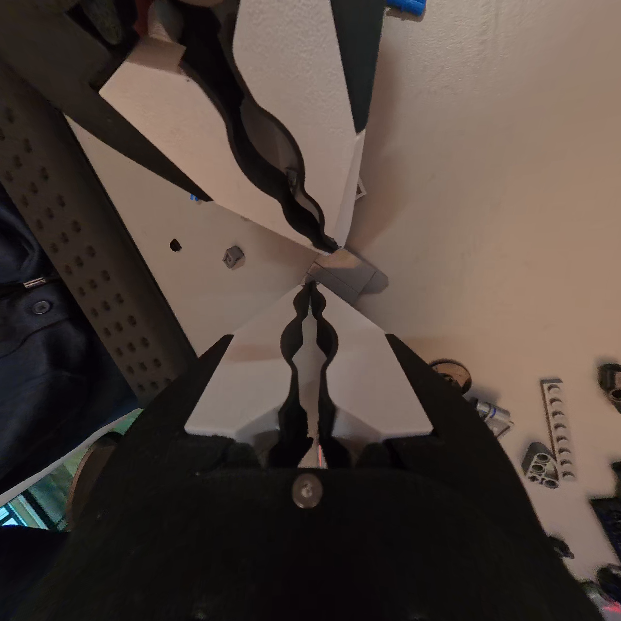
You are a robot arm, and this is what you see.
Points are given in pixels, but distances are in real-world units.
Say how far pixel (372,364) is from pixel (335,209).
2.5 inches
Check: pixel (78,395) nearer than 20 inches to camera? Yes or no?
yes
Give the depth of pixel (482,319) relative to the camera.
5.4 inches
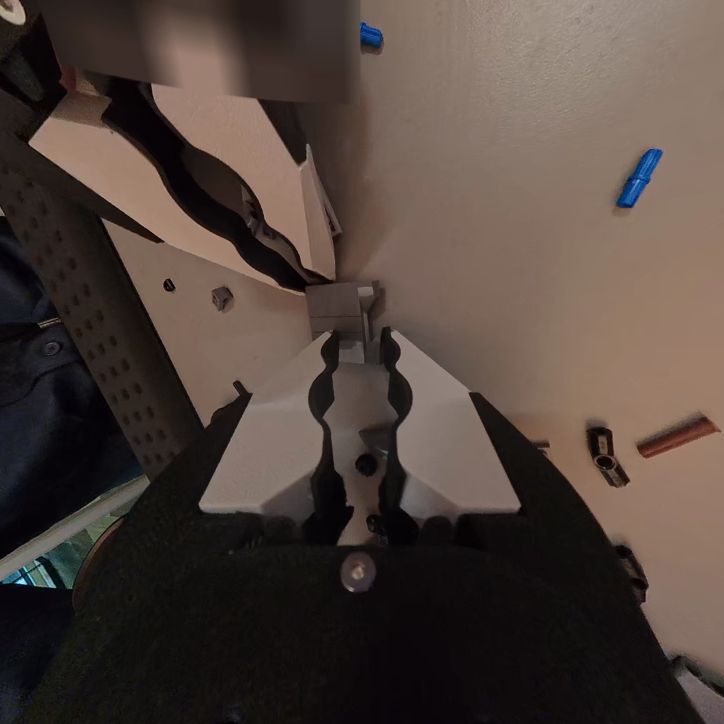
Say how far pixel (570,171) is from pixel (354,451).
6.6 inches
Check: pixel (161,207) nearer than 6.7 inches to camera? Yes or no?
yes
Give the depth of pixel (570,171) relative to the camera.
4.1 inches
